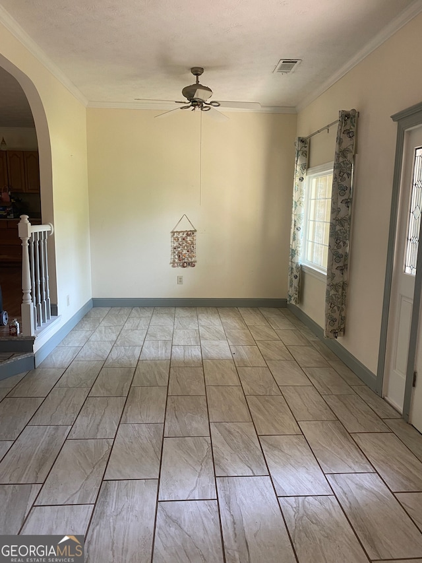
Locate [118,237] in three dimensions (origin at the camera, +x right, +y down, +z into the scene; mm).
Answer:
(-1345, -632, 5789)

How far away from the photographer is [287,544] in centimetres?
176

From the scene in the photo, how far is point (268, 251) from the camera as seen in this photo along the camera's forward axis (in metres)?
5.93

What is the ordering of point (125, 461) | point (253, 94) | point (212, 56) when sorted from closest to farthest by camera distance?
point (125, 461), point (212, 56), point (253, 94)

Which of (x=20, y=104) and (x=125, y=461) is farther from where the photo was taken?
(x=20, y=104)

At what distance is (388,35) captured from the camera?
3053mm

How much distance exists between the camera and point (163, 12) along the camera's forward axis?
2.89m

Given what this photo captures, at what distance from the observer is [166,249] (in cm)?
585

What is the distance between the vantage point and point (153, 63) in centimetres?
388

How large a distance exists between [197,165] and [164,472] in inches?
173

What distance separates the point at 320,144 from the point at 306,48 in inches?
51.4

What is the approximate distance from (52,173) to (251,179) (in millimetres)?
2799

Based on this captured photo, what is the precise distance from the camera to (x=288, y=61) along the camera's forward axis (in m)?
3.81

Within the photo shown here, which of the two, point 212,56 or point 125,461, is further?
point 212,56

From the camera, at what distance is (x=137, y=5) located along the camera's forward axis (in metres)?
2.79

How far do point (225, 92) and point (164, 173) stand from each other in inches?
54.8

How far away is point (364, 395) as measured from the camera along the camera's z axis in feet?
10.5

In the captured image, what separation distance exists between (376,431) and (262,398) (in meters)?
0.85

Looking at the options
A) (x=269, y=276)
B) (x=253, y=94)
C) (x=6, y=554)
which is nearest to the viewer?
(x=6, y=554)

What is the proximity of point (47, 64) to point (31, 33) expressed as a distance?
1.97 ft

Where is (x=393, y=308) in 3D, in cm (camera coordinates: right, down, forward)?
(139, 20, 302)

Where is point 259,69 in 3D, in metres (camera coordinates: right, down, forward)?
(0.49, -2.15, 4.05)

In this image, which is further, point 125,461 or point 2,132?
point 2,132
